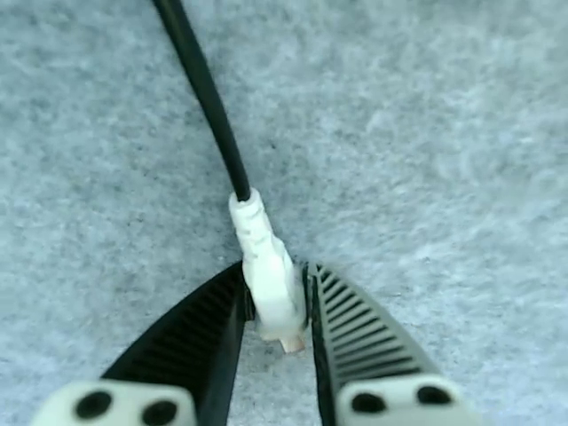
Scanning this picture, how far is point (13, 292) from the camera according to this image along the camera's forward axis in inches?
5.26

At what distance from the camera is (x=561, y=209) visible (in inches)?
4.07

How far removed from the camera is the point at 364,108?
9.0 centimetres

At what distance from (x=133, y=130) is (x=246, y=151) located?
2.7 centimetres

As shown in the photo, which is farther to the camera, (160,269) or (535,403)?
(535,403)

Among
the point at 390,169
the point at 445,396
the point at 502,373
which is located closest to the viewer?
the point at 445,396

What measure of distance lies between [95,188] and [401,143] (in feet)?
0.258

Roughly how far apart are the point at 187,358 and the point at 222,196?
0.041 meters

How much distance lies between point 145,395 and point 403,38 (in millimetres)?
84

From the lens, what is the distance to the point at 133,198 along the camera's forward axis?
107 millimetres

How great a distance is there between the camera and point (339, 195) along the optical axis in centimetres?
10.4

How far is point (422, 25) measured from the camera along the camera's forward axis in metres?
0.078

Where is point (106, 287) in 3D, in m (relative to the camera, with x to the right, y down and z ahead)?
(-0.057, 0.024, 0.130)

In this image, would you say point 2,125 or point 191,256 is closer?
point 2,125

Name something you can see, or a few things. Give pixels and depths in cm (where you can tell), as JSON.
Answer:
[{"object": "white plug", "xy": [268, 285]}, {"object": "grey table", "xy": [426, 132], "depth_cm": 9.2}]

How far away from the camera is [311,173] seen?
0.101m

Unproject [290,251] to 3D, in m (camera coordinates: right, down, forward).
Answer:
(0.002, 0.011, 0.117)

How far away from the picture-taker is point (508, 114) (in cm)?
8.9
